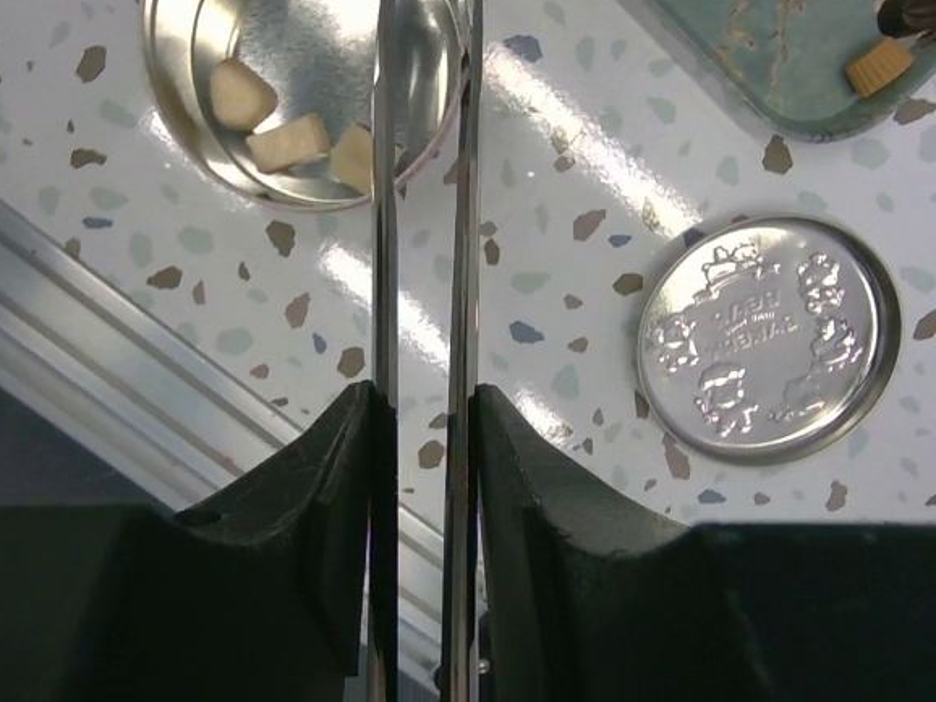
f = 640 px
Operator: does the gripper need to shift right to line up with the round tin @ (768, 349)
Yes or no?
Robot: Yes
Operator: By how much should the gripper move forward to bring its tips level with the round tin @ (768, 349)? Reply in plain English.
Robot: Counting only the direction the gripper points, the round tin @ (768, 349) is ahead of the jaw tips by 12.8 centimetres.
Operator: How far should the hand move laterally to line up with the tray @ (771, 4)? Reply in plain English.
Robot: The off-center distance of the tray @ (771, 4) from the gripper centerline is 16.4 centimetres right.
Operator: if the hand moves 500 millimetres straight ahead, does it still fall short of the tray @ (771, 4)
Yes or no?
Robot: No
